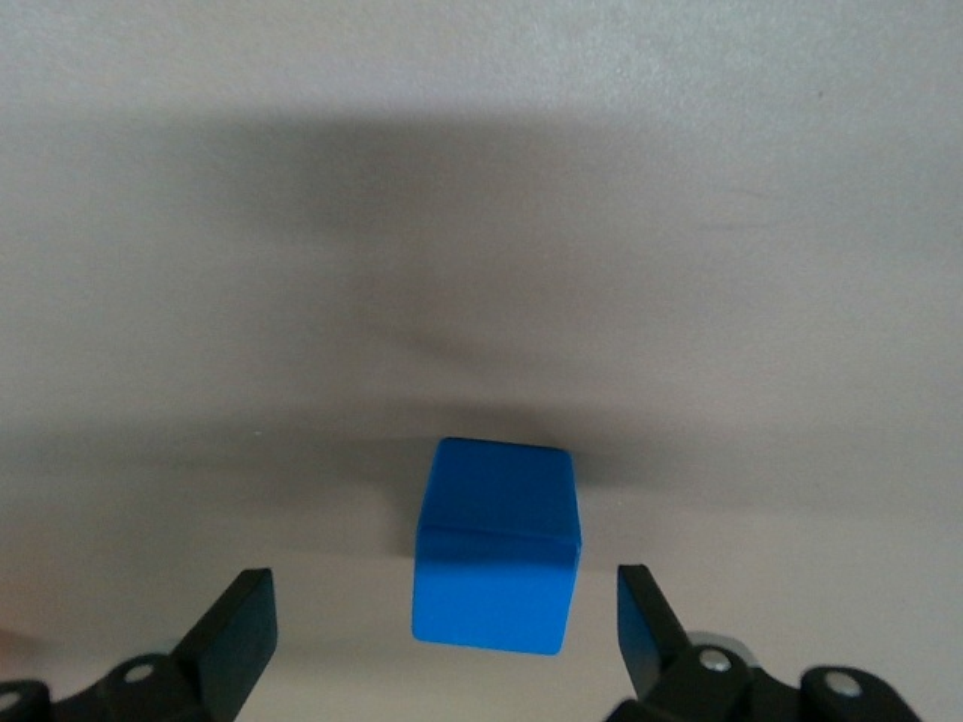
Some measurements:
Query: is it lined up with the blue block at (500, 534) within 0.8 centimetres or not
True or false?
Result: false
